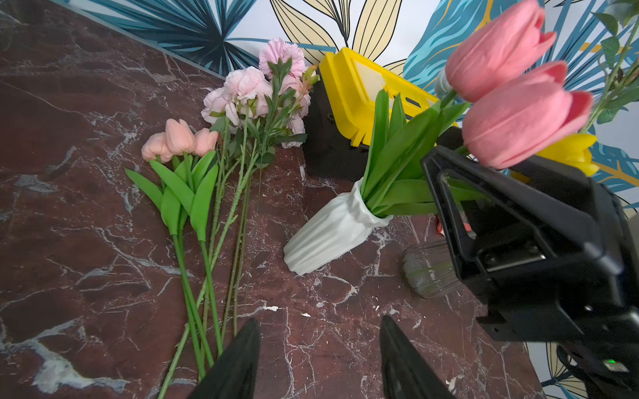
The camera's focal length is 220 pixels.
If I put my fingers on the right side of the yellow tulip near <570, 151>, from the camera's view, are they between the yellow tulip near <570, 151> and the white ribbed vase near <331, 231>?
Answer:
No
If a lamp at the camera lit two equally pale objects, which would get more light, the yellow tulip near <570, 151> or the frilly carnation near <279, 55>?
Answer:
The yellow tulip
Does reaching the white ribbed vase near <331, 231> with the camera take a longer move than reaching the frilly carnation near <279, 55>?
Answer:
No
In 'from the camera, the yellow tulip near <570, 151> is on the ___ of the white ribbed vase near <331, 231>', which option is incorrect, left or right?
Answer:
Left
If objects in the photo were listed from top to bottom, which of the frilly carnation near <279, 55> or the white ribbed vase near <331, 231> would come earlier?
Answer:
The frilly carnation
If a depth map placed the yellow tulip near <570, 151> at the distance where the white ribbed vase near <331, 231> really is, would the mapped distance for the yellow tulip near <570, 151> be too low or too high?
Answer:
Too high
